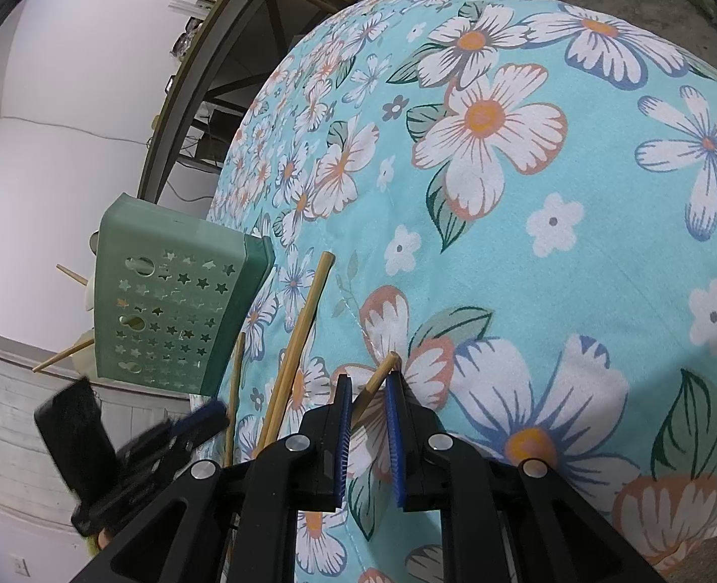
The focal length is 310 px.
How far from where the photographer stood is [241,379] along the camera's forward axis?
0.758 feet

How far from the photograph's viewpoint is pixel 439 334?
9.7cm

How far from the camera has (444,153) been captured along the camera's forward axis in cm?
11.2

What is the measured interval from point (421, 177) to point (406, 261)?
36 millimetres

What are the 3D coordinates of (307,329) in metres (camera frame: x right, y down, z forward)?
(-0.027, 0.020, 0.163)

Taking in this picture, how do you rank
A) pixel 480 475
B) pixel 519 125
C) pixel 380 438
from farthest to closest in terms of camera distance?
pixel 380 438 > pixel 519 125 > pixel 480 475

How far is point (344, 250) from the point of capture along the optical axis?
152 millimetres

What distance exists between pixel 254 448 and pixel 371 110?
0.237 m

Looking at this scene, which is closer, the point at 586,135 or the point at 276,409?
the point at 586,135

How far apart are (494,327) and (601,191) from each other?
51 millimetres

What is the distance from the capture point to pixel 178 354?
253 millimetres

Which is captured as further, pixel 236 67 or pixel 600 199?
pixel 236 67

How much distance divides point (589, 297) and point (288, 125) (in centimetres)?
31.9

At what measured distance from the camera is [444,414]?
8.8 cm

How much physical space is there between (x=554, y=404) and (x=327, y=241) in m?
0.135

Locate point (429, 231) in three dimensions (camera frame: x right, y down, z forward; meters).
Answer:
(0.026, -0.022, 0.110)

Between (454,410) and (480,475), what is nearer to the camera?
(480,475)

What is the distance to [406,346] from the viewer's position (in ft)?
0.351

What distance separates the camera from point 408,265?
11.5 cm

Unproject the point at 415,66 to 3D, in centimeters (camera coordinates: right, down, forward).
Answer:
(3.1, -12.9, 14.1)

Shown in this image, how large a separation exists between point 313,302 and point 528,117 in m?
0.131

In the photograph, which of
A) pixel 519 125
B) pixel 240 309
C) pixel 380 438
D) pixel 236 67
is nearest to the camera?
pixel 519 125

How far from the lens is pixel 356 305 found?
13.5cm
